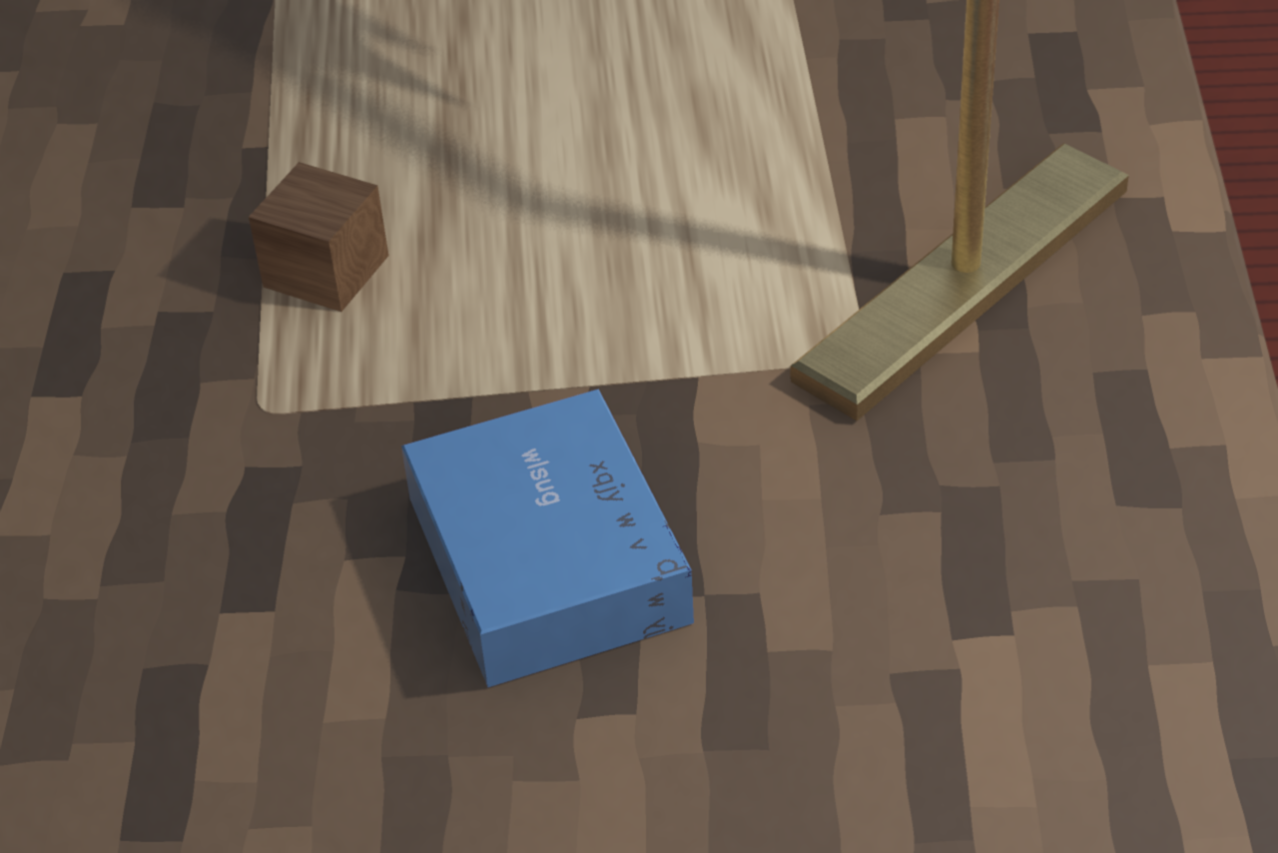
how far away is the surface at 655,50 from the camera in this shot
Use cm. 99.7
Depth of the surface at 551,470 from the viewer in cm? 79.4
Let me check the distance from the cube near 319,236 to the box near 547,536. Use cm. 16.6
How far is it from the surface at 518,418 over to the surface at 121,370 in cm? 16.2
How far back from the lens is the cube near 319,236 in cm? 87.1
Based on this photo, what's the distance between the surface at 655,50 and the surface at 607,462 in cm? 26.2
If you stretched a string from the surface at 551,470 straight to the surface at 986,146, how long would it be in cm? 19.0
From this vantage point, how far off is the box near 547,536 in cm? 77.4
